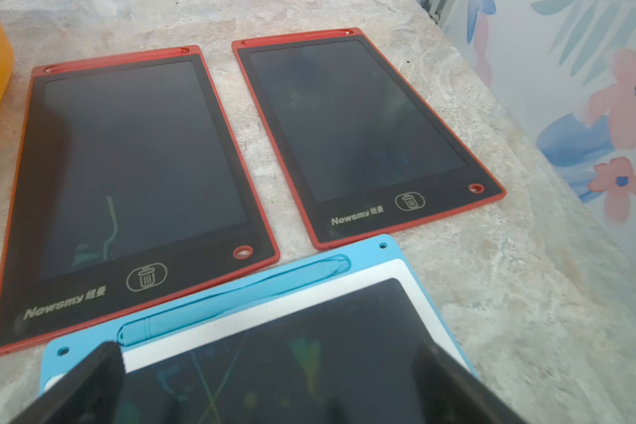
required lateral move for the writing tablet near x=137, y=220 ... Left
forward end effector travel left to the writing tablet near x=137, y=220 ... 3.7 inches
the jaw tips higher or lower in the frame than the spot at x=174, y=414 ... Higher
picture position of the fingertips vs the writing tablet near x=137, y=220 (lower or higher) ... Lower
